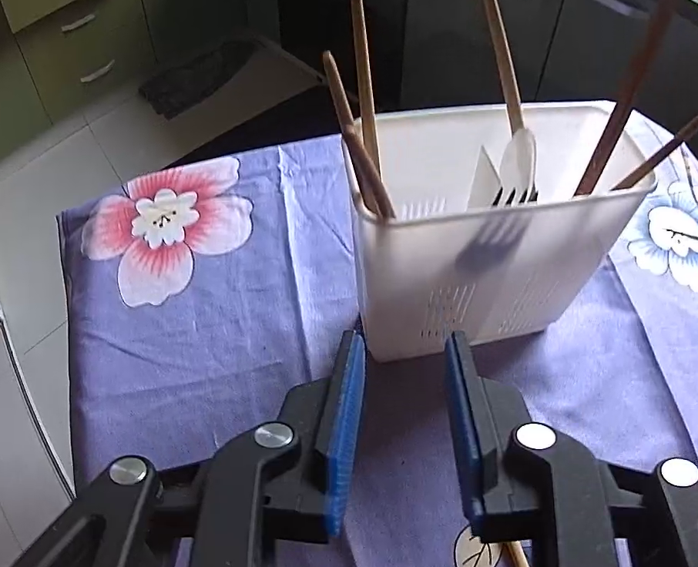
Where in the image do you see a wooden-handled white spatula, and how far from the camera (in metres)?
(521, 153), 0.189 metres

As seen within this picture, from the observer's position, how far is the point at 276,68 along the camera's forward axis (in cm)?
170.9

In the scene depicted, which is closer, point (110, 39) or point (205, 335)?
point (205, 335)

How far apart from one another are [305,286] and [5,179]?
1762 mm

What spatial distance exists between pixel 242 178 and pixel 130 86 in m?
1.58

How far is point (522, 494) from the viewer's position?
0.07 metres

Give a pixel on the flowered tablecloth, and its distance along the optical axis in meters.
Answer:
(222, 311), 0.345 meters

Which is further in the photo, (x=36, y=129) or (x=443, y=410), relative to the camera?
(x=36, y=129)

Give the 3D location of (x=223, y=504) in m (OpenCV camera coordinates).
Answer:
(-0.020, 0.034, 0.066)

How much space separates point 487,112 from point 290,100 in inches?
59.95

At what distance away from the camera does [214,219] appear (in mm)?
392

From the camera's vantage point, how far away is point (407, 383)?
0.31m

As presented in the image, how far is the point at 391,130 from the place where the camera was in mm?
217

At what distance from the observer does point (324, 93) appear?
161.3cm

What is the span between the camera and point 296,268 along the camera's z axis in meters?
0.36

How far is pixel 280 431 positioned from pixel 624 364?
0.31m

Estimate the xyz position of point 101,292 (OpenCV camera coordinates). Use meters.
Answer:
(-0.206, 0.012, 0.356)

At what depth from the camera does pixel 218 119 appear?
157.1 cm

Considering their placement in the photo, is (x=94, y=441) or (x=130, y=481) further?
(x=94, y=441)
